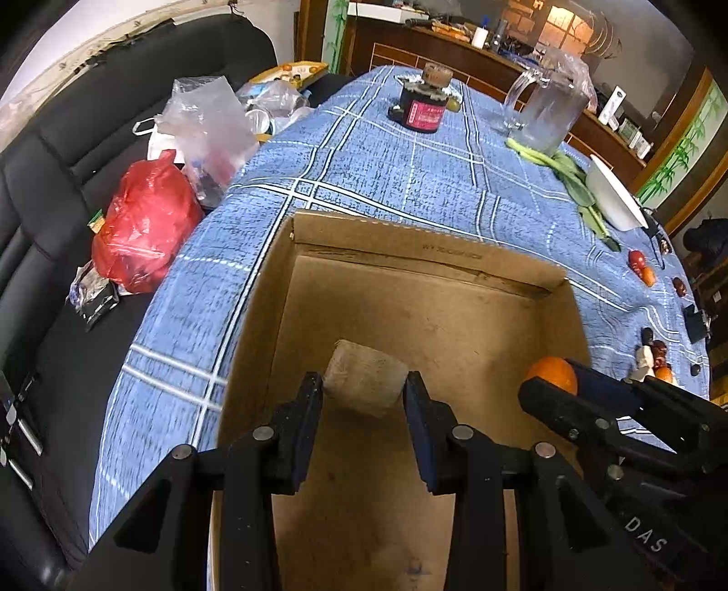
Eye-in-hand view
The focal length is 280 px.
1. Work out how far the spot at (307, 388) is from the spot at (334, 491).
A: 6 centimeters
B: 4 centimeters
C: 2 centimeters
D: 11 centimeters
A
2. Work out how far the spot at (401, 259) is from the spot at (529, 275).
A: 42 centimeters
B: 20 centimeters
C: 10 centimeters
C
3. Work out how far the spot at (359, 104) is from the spot at (400, 119).
A: 12 centimeters
B: 8 centimeters
C: 6 centimeters
D: 4 centimeters
C
